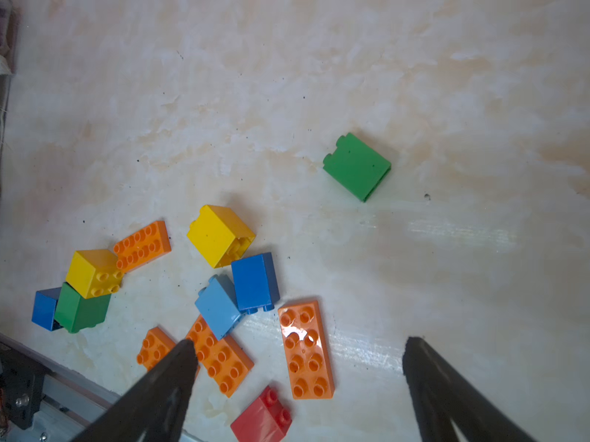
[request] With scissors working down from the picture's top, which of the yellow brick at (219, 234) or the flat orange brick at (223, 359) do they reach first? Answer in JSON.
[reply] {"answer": "the yellow brick"}
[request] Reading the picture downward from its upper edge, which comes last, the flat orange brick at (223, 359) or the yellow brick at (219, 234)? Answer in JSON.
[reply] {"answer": "the flat orange brick"}
